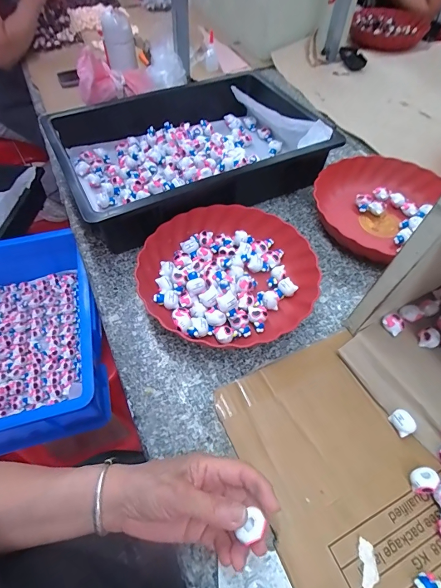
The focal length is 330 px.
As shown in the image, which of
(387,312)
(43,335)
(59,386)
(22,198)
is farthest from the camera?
(22,198)

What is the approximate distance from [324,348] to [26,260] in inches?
26.18

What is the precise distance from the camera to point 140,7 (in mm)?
1152

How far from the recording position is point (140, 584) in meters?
0.360

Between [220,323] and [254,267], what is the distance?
117mm

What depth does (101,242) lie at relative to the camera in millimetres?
548

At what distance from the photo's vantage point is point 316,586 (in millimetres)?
292

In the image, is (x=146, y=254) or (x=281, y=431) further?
(x=146, y=254)

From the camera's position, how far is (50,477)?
0.294m

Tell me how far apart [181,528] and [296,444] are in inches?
5.55

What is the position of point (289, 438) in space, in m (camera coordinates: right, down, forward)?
(0.075, 0.158, 0.360)

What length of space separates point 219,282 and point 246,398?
5.93 inches

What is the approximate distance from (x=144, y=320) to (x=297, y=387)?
222 mm

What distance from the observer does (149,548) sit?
39.9 centimetres

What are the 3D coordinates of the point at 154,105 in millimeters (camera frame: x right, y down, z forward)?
(-133, -377, 662)

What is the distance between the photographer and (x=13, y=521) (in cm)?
27.6

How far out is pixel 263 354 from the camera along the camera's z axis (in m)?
0.431

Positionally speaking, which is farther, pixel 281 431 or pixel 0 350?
pixel 0 350

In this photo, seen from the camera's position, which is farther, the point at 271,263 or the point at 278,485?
the point at 271,263

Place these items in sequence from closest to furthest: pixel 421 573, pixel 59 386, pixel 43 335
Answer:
1. pixel 421 573
2. pixel 59 386
3. pixel 43 335

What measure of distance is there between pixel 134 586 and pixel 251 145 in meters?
0.722

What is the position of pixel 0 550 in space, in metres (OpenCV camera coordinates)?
(-0.185, 0.215, 0.277)

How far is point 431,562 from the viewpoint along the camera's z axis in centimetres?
30.4
